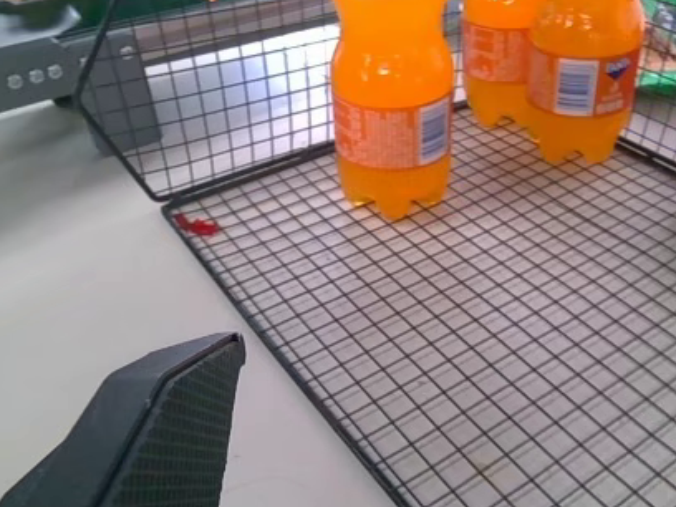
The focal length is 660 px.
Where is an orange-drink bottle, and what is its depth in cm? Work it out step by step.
Position in the image: (393, 70)
Edges: (332, 75), (453, 75)
Span in pixels = 453 − 332 = 121 px
Actual span ≈ 5.8 cm
Distance = focal length × actual span ÷ span in pixels = 660 × 5.8 ÷ 121 = 31.6 cm
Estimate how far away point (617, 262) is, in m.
0.328
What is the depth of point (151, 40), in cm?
40.2
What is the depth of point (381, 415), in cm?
25.9
